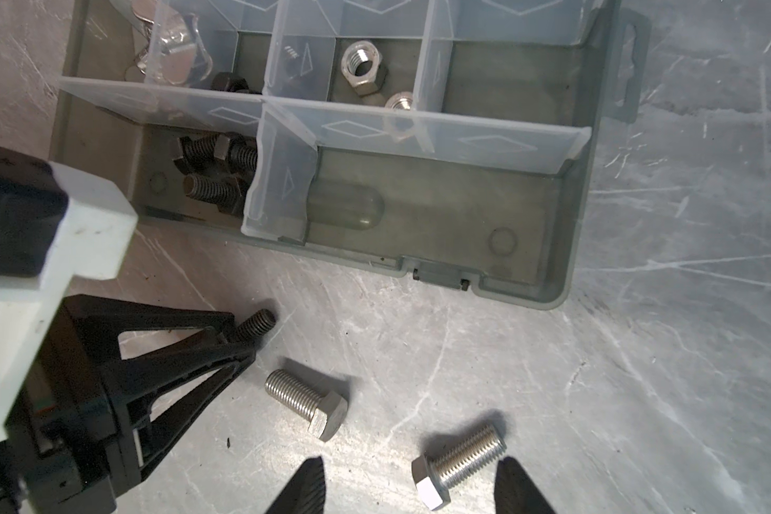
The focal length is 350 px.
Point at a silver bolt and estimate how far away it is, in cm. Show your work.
Pixel: (439, 473)
Edge pixels: (417, 489), (503, 440)
Size in pixels = √((503 − 417)² + (489 − 440)²) = 99 px
Physical size ≈ 5.0 cm
Distance from the camera = focal length × physical size / size in pixels = 350 × 5.0 / 99 = 17.7 cm
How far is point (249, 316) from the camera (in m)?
0.234
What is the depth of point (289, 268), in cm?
22.8
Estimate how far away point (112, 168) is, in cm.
24.2
